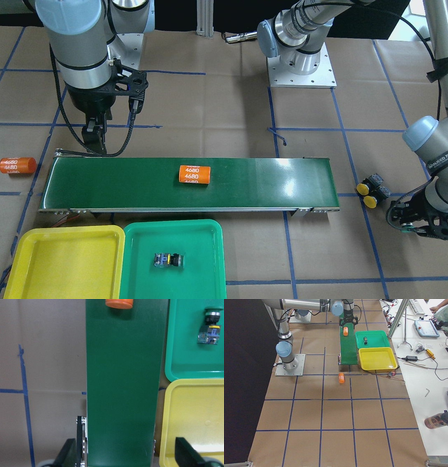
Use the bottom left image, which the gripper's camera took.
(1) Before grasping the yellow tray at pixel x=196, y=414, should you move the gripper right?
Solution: yes
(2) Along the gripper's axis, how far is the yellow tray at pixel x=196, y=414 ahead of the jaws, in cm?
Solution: 26.5 cm
